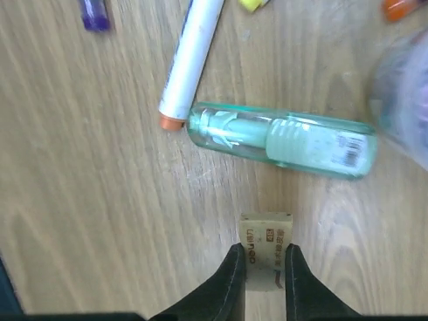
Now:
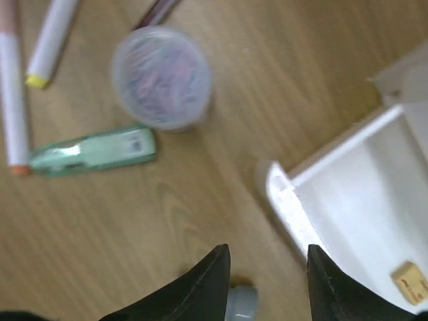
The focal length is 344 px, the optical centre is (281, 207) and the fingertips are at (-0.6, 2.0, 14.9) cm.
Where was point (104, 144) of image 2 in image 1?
[306, 136]
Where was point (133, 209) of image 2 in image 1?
[290, 229]
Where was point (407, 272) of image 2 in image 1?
out of view
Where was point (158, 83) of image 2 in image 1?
out of view
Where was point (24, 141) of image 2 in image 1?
[192, 89]
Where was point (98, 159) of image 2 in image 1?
[287, 152]
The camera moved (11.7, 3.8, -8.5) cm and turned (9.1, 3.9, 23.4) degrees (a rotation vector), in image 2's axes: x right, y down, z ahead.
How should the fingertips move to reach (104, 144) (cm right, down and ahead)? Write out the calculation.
In image 1: (306, 136)
Lens distortion: small
Without the rotation = (306, 136) rotated by (-9.1, -3.9, -23.4) degrees = (264, 191)
Shift in x = 264 − 104 = 160 px
Pixels from centre = 264 − 281 = -17 px
Depth = (focal length × move right − pixels from centre × move ahead) / shift = (344 × 11.7 − (-17) × (-8.5)) / 160 = (4024.8 − 144.5) / 160 = 3880.3 / 160 = 24.3 cm
Right of the camera ≈ -12.7 cm
Down from the camera ≈ -4.5 cm
Offset = (right, down, depth) − fingertips = (-12.7, -4.5, 24.3) − (-0.6, 2.0, 14.9) = (-12.1, -6.5, 9.4) cm
Is that point where the fingertips would close? no
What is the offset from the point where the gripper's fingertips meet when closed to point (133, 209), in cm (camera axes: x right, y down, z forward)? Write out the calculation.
In image 1: (290, 229)
Lens distortion: small
Without the rotation = (290, 229) rotated by (-9.1, -3.9, -23.4) degrees = (286, 283)
Shift in x = 286 − 133 = 153 px
Pixels from centre = 286 − 281 = 5 px
Depth = (focal length × move right − pixels from centre × move ahead) / shift = (344 × 11.7 − 5 × (-8.5)) / 153 = (4024.8 − (-42.5)) / 153 = 4067.3 / 153 = 26.6 cm
Right of the camera = (x − centre x) × depth / focal length = (133 − 281) × 26.6 / 344 = -11.4 cm
Down from the camera = (y − centre y) × depth / focal length = (209 − 207) × 26.6 / 344 = 0.2 cm
Offset = (right, down, depth) − fingertips = (-11.4, 0.2, 26.6) − (-0.6, 2.0, 14.9) = (-10.8, -1.8, 11.7) cm
Is that point where the fingertips would close? no
